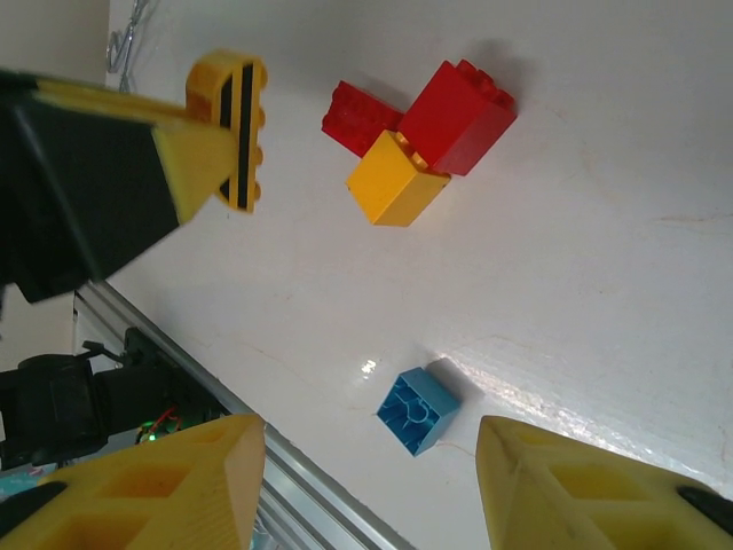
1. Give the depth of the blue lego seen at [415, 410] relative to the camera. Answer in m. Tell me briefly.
The blue lego seen at [415, 410] appears at a camera distance of 0.248 m.
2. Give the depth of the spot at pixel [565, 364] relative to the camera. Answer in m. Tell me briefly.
The spot at pixel [565, 364] appears at a camera distance of 0.205 m.
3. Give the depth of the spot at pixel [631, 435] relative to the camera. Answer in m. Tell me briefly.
The spot at pixel [631, 435] appears at a camera distance of 0.188 m.
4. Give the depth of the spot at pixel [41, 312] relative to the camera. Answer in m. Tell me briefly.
The spot at pixel [41, 312] appears at a camera distance of 0.657 m.
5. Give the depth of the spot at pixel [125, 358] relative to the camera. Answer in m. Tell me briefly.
The spot at pixel [125, 358] appears at a camera distance of 0.518 m.
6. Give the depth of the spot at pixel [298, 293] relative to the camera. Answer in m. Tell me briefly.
The spot at pixel [298, 293] appears at a camera distance of 0.329 m.
